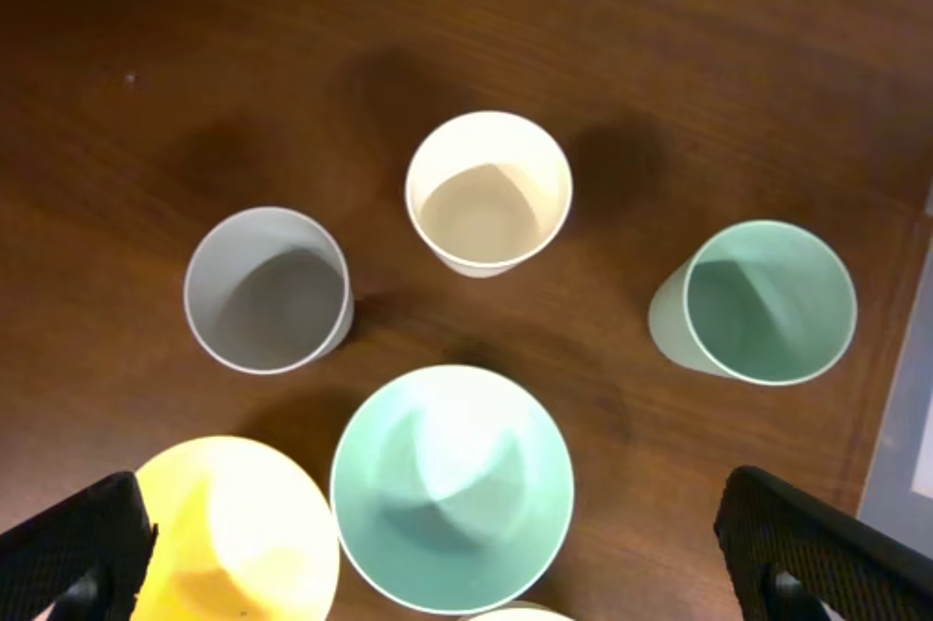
Determine the lateral and vertical displacement of the end effector required to align it with the yellow bowl at (244, 564) in the end effector's frame.
(A) right: 11.0 cm; down: 21.3 cm (B) right: 11.0 cm; up: 21.3 cm (C) left: 11.0 cm; down: 21.3 cm (D) left: 11.0 cm; up: 21.3 cm
Answer: (C)
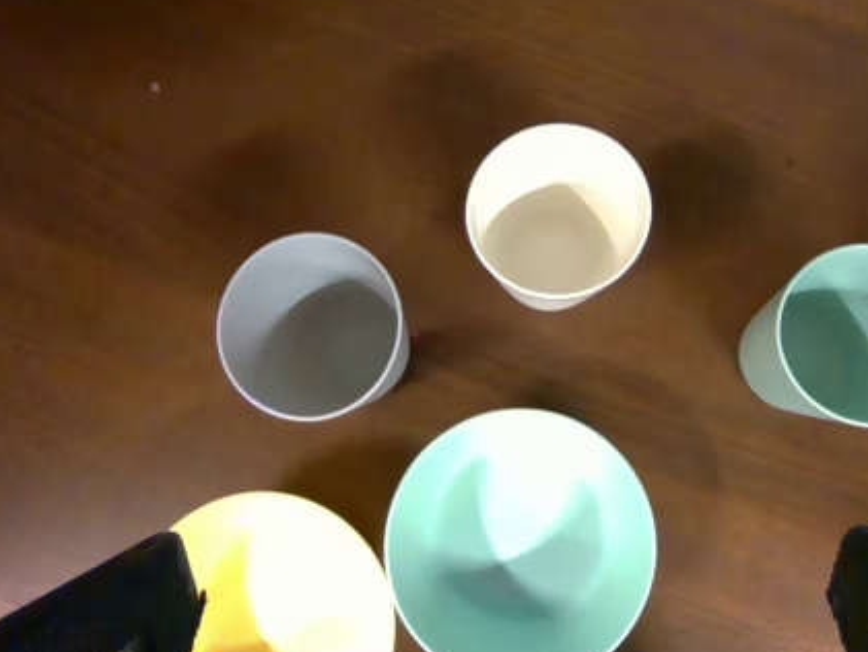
Determine the lateral and vertical displacement of the end effector required to align it with the yellow bowl at (297, 628) in the end effector's frame.
(A) left: 11.1 cm; down: 20.8 cm (B) right: 11.1 cm; down: 20.8 cm (C) left: 11.1 cm; up: 20.8 cm (D) right: 11.1 cm; up: 20.8 cm
Answer: (A)
